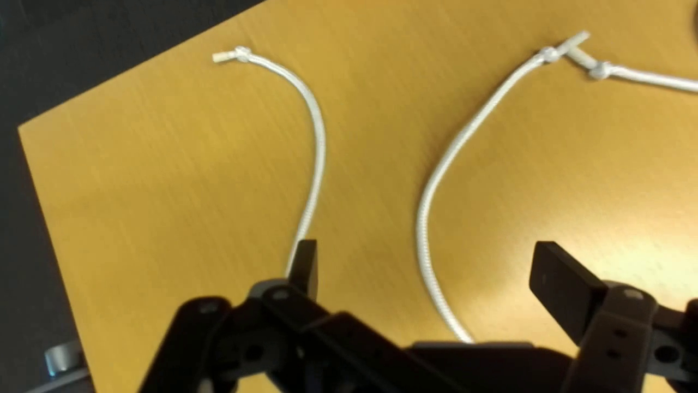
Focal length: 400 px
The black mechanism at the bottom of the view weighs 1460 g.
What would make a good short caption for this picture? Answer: White knotted cords beneath a black gripper
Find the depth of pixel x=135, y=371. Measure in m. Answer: 0.287 m from the camera.
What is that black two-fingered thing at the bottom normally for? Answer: Grasping and holding objects
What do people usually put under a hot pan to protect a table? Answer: A trivet or heatproof mat
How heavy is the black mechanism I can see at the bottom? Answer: It weighs 1460 g.
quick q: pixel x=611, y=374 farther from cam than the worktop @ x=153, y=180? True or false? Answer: false
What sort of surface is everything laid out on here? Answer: It's a yellowish-brown tabletop that looks like wood.
